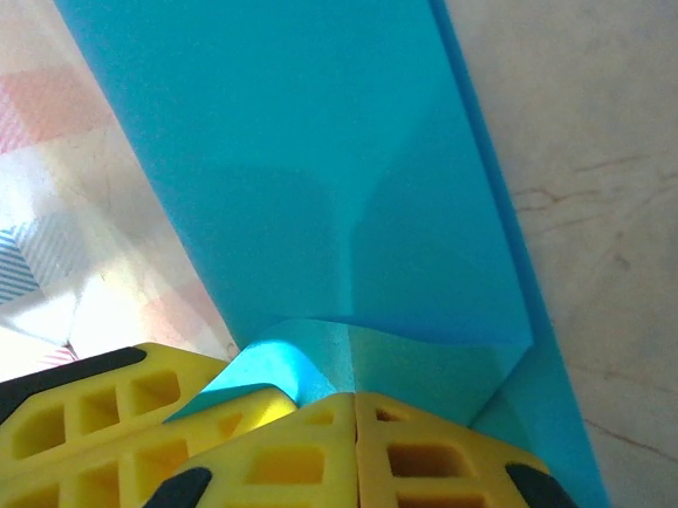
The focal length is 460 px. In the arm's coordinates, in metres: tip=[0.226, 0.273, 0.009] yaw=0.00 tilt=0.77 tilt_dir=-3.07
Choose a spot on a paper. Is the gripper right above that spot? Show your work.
Paper: at (286, 115)
Going straight down, the gripper lands at: (364, 412)
Offset right in the image ≈ -0.013 m
Offset up in the image ≈ 0.059 m
Image right, in the arm's axes = (cos(yaw), sin(yaw)) = (cos(0.00), sin(0.00)) = (1.000, 0.000)
Image up, in the arm's axes = (-sin(yaw), cos(yaw)) = (0.000, 1.000)
Move = offset right × image right + offset up × image up = -0.013 × (1.000, 0.000) + 0.059 × (0.000, 1.000) = (-0.013, 0.059) m
Goal = tip + move = (0.226, 0.273) + (-0.013, 0.059) = (0.213, 0.332) m
Length of the move = √((-0.013)² + 0.059²) = 0.060 m
Lined up (within 0.02 m)? 0.060 ≥ 0.02, so no
